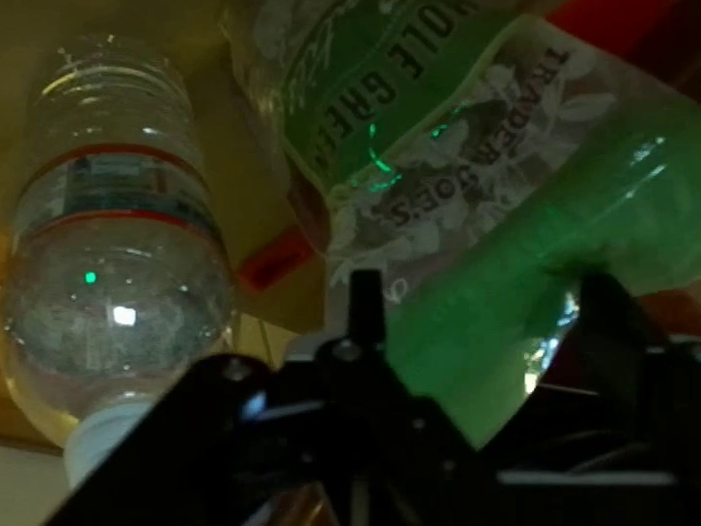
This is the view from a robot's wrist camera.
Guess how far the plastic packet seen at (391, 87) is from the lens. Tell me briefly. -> Roughly 7.3 in from the viewpoint.
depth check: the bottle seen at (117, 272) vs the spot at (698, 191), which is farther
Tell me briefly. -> The bottle seen at (117, 272), it's more distant.
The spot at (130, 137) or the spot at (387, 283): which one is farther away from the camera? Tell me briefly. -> My answer is the spot at (130, 137).
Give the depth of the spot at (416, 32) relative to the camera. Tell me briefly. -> 7.4 in or so.
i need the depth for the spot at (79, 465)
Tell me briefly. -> I'd say 6.3 in.
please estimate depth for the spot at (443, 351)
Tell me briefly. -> Somewhere near 6.1 in.
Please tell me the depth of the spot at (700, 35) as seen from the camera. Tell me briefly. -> Estimated at 8.3 in.
